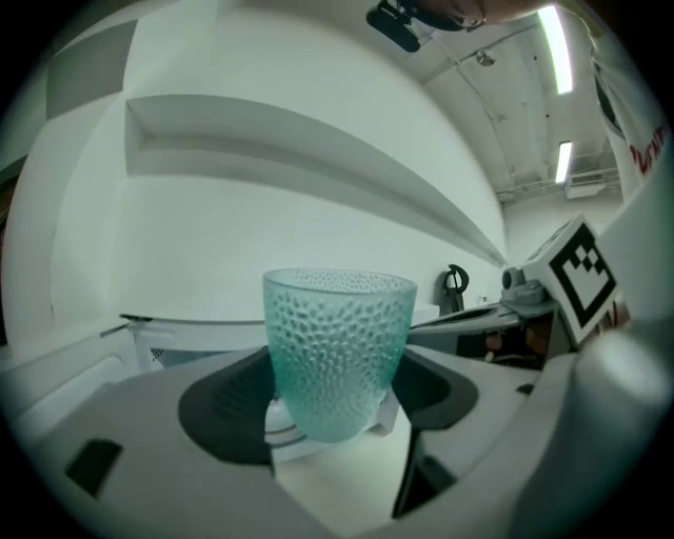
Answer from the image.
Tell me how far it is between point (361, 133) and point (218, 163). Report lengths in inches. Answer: 17.5 inches
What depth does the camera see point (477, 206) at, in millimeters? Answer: 1039 millimeters
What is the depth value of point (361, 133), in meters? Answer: 0.408 meters
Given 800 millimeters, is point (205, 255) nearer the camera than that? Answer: yes
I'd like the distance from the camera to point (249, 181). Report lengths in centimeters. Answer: 39.6 centimeters
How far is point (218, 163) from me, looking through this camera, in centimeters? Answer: 34.8 centimeters
